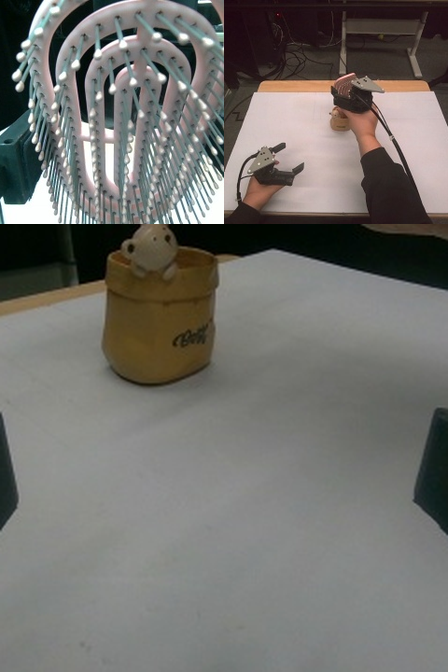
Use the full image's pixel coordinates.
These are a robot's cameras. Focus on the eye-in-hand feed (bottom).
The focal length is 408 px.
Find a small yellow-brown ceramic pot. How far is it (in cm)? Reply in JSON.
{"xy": [160, 315], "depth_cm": 26.2}
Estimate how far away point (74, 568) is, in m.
0.169
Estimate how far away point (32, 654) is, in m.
0.140
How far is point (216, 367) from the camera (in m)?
0.322
